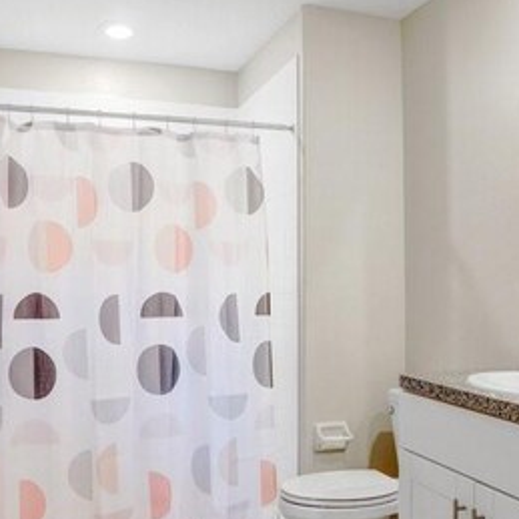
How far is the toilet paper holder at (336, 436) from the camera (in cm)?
288.8
